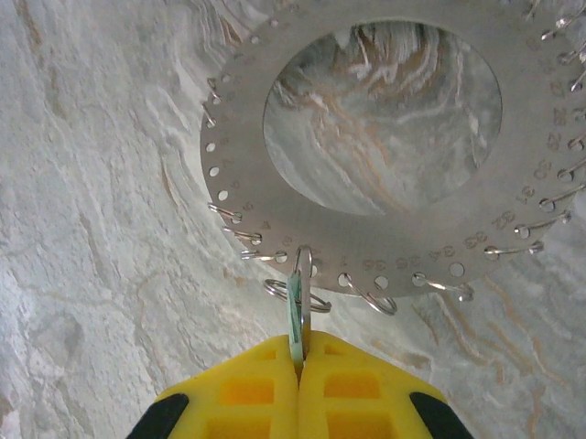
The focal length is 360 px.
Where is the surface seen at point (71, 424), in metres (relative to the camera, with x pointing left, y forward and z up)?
(0.120, 0.191, -0.111)

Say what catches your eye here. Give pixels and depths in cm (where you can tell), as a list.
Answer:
- keyring (385, 240)
- key (295, 310): 8.0 cm

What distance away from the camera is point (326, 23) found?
0.158 metres

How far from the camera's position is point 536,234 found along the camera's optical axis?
12.9 cm

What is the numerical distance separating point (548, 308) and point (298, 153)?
11.6cm

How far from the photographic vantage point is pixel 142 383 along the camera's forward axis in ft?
0.589

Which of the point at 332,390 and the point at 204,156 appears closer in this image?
the point at 332,390

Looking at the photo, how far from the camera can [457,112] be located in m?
0.144

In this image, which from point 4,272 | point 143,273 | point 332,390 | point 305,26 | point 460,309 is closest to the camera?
point 332,390

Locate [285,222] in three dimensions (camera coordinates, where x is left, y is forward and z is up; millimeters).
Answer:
(4, 160, -1)

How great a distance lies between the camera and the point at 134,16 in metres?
0.197

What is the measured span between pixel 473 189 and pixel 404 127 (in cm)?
3.8

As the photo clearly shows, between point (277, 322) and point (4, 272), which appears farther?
point (4, 272)

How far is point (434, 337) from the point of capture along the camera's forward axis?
14.1 cm

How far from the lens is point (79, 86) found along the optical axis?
206 millimetres

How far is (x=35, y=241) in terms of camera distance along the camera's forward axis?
20.8cm

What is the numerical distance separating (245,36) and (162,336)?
6.09 inches

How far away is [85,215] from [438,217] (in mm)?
182
